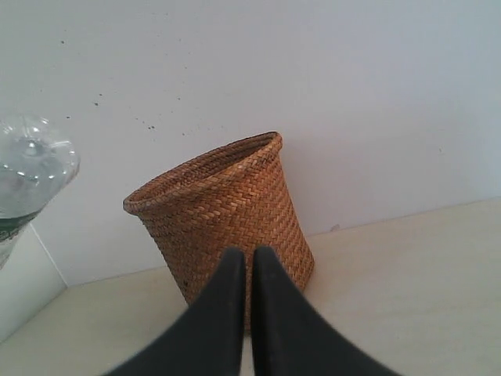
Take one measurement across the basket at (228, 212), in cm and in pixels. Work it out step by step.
Actual size: about 21.5 cm
Opposite edges: (171, 274), (289, 194)
Size in the image = sqrt((289 - 171)^2 + (274 - 194)^2) = 143 px
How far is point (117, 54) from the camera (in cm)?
75.6
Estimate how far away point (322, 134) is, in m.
0.69
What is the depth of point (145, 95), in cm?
77.1
